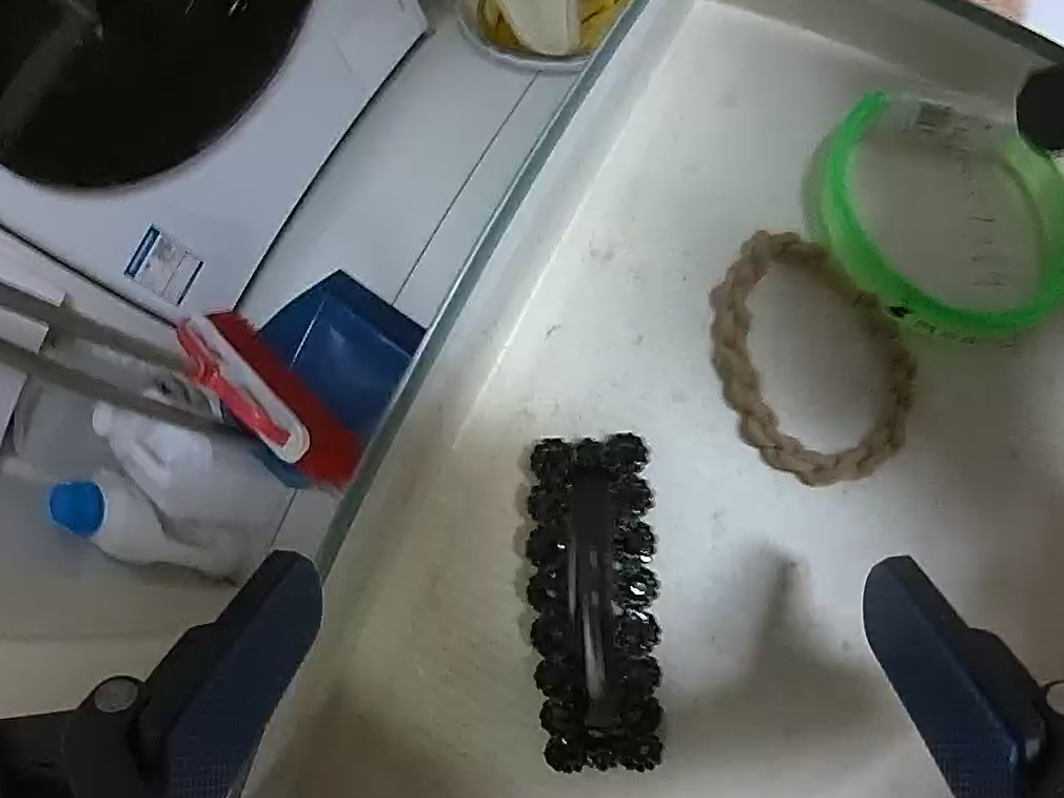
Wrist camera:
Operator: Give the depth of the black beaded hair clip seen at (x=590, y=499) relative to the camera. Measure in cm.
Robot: Close to 14.5 centimetres.
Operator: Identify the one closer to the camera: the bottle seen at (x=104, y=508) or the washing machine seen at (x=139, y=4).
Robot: The washing machine is the nearer one.
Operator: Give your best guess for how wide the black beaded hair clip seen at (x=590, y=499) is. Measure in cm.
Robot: My estimate is 2.7 centimetres.
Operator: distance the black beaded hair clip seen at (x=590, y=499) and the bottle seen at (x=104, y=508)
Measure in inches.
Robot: Straight line: 26.6 inches.
